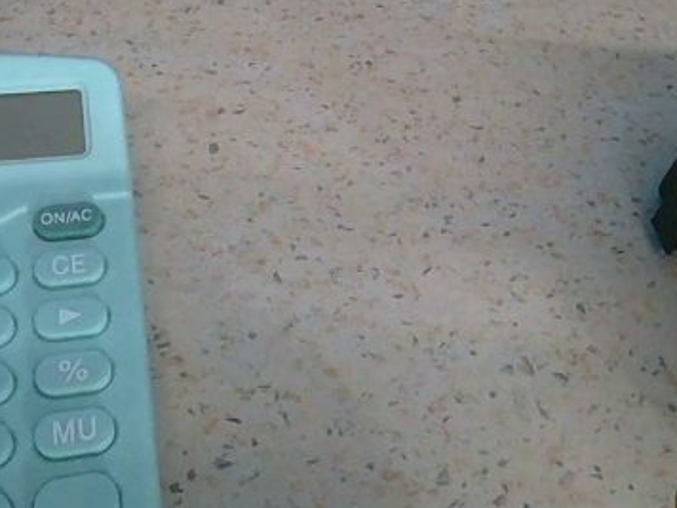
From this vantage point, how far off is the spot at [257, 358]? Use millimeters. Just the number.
199
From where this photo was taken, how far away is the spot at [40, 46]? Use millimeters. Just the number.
271
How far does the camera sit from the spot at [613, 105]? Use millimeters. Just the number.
290
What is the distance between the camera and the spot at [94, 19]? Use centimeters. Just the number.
28.6
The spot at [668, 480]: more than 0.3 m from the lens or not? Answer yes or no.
no
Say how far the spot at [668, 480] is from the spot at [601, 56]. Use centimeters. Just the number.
18.4
